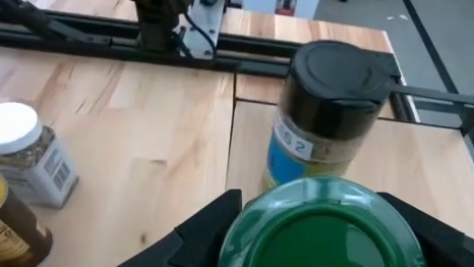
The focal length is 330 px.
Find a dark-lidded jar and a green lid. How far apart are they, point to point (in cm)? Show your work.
Dark-lidded jar: pixel (336, 89), depth ≈ 13.2 cm
Green lid: pixel (322, 263), depth ≈ 6.6 cm
Gap in the image plane ≈ 4.9 cm
Depth gap = 13.2 - 6.6 = 6.6 cm
Total distance = sqrt(gap in the image plane^2 + depth gap^2) = sqrt(4.9^2 + 6.6^2) = 8.2 cm
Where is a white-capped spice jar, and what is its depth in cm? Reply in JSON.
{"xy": [24, 152], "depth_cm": 27.0}
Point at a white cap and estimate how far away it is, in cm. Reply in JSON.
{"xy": [6, 126], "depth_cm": 26.2}
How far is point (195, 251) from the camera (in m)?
0.07
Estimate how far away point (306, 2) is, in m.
1.58
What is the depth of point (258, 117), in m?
0.26
